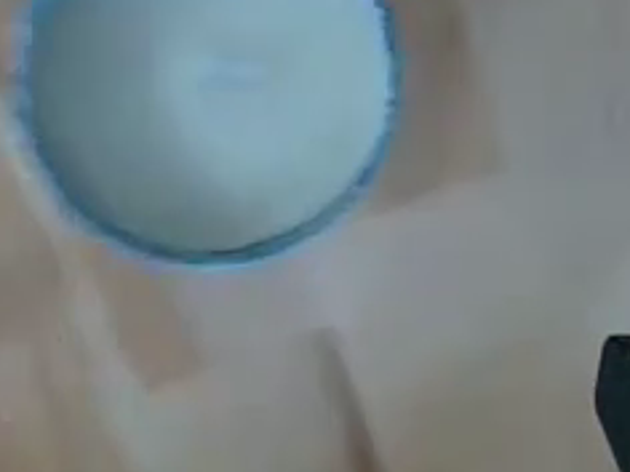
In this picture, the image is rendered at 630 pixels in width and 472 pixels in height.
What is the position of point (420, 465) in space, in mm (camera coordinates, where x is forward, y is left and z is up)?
(215, -25, -56)

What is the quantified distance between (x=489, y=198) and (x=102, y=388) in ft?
0.314

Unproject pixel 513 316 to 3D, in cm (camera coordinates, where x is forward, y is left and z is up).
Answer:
(20.3, -4.4, -1.8)

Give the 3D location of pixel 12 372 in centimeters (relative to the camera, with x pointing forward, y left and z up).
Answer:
(18.9, 6.9, -3.1)

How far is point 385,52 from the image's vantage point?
147 millimetres

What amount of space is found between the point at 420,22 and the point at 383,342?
7.2 centimetres

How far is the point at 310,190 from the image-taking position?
0.153 metres

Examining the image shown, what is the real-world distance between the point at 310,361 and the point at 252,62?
82mm

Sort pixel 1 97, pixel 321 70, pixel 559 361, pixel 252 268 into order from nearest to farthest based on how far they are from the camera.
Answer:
pixel 321 70 < pixel 1 97 < pixel 252 268 < pixel 559 361

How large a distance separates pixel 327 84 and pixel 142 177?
0.035 metres

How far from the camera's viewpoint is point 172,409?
0.652 ft

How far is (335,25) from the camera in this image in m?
0.143

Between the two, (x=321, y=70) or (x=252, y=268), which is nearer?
(x=321, y=70)

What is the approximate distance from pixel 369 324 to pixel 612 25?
0.261ft

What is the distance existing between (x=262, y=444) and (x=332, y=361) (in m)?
0.027

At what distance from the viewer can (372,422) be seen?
0.684 feet

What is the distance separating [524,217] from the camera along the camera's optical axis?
0.194 meters

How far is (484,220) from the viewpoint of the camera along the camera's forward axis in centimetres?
19.2

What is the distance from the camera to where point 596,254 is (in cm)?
20.0

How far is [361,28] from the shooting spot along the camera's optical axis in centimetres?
14.4

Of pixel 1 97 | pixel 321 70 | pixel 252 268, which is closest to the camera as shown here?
pixel 321 70

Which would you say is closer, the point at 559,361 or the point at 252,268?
the point at 252,268

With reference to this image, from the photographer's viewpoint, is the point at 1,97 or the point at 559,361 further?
the point at 559,361
